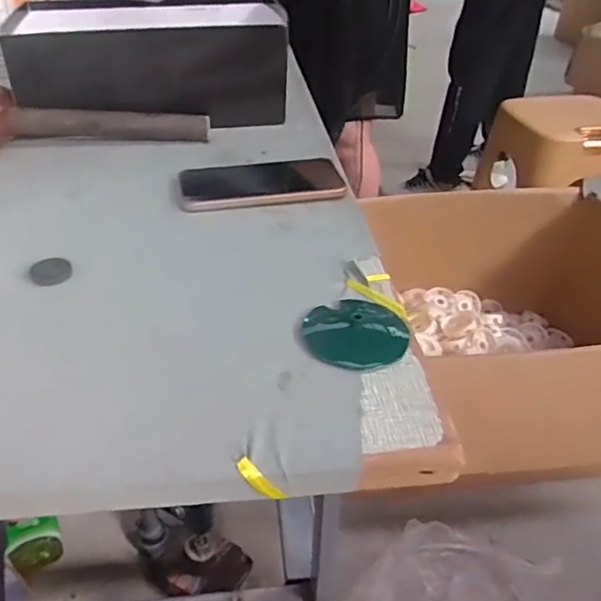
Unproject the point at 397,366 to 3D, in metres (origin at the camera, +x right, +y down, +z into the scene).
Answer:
(0.066, 0.046, 0.405)

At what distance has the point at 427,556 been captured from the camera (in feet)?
3.30

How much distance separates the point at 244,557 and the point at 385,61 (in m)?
0.99

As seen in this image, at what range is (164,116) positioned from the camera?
0.69 m

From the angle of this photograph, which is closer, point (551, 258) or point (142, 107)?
point (142, 107)

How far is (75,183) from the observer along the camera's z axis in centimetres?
60.3

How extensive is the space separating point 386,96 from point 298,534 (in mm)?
941

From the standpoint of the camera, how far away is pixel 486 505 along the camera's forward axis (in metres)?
1.10

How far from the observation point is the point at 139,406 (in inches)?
15.23

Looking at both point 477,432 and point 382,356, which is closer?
point 382,356

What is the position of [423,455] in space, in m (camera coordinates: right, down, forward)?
(0.073, 0.092, 0.349)

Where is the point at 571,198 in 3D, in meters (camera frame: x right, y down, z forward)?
(0.558, -0.210, 1.246)

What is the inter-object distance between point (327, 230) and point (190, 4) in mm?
469

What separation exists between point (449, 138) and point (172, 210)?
1367 mm

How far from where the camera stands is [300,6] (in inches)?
45.33

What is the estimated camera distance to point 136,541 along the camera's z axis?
3.217 feet

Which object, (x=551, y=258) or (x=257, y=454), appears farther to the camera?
(x=551, y=258)

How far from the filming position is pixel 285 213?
0.56 metres

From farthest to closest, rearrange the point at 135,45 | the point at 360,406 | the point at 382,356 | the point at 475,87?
the point at 475,87 > the point at 135,45 > the point at 382,356 > the point at 360,406

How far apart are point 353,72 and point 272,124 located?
0.50 m

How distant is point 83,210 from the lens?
572 millimetres

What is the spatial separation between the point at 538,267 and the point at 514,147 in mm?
293

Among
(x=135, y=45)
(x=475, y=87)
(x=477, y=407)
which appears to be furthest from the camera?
(x=475, y=87)
